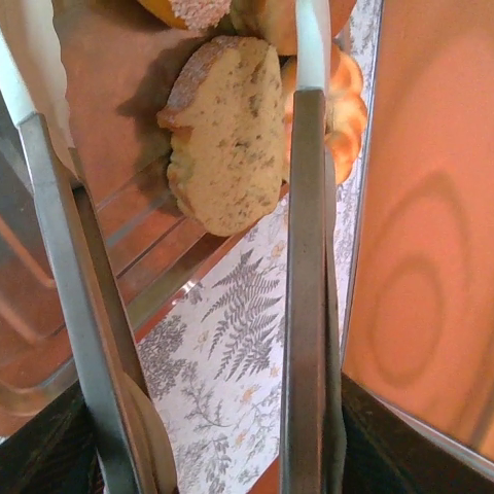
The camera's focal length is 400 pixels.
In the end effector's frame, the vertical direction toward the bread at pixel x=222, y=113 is up.
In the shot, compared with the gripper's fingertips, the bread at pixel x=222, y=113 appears higher.
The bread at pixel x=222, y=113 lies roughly 16.0 cm from the fingertips.
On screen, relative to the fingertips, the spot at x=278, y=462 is lower.
